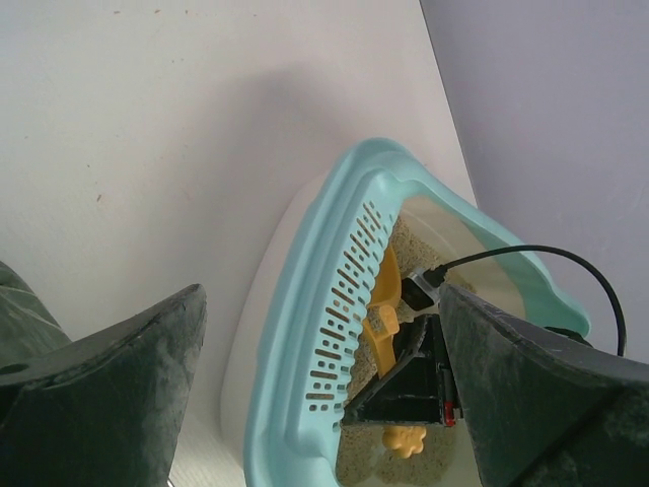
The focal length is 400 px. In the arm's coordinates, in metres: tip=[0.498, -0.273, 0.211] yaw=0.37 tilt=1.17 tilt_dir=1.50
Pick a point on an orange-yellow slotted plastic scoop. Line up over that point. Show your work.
Orange-yellow slotted plastic scoop: pixel (404, 440)
Where the gripper would land: (139, 292)
Gap right in the image: about 0.200 m
Gap up in the image: about -0.134 m
Image right, in the arm's axes = (cos(yaw), sin(yaw)) = (cos(0.37), sin(0.37)) = (0.932, 0.362)
Image up, in the arm's axes = (-sin(yaw), cos(yaw)) = (-0.362, 0.932)
Move = gap right * image right + gap up * image up = 0.200 * (0.932, 0.362) + (-0.134) * (-0.362, 0.932) = (0.235, -0.052) m
Target = tip + move = (0.498, -0.273) + (0.235, -0.052) = (0.733, -0.325) m
Distance to move = sqrt(0.235^2 + (-0.052)^2) = 0.241 m
Already lined up (within 0.02 m)? 0.241 >= 0.02, so no
